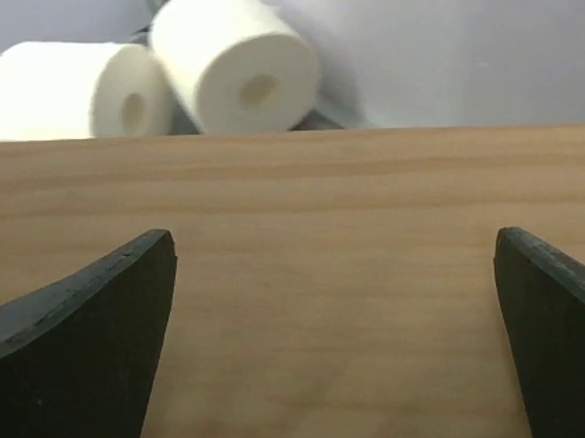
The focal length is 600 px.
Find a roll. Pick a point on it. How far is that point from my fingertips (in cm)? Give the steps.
Where the fingertips would meet: at (335, 241), depth ~ 14.9 cm
Roll: at (241, 68), depth ~ 46.1 cm
Ahead = object depth - fingertip depth = 46.1 - 14.9 = 31.2 cm
Right of the fingertips ~ -7.4 cm
Down from the fingertips ~ -9.6 cm
Distance = sqrt(ahead**2 + right**2 + down**2) = sqrt(31.2**2 + (-7.4)**2 + (-9.6)**2) = 33.5 cm
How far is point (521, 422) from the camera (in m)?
0.13
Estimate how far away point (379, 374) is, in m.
0.14
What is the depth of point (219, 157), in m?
0.20
